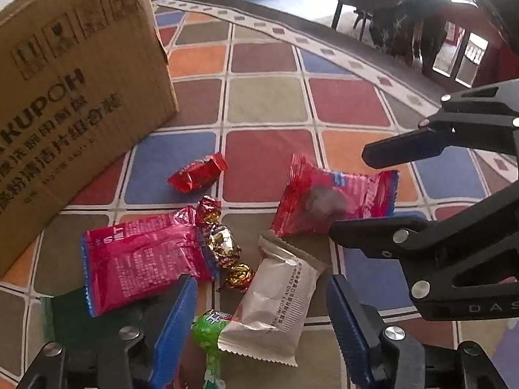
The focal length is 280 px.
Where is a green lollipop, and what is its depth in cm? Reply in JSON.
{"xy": [211, 336], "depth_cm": 12.4}
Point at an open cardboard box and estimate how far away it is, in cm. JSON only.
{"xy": [35, 137], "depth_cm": 12.8}
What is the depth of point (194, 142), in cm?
21.2
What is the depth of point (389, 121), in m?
0.222
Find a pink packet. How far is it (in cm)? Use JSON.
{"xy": [143, 259], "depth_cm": 14.5}
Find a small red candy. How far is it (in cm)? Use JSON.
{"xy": [197, 174], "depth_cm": 17.9}
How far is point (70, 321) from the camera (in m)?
0.136
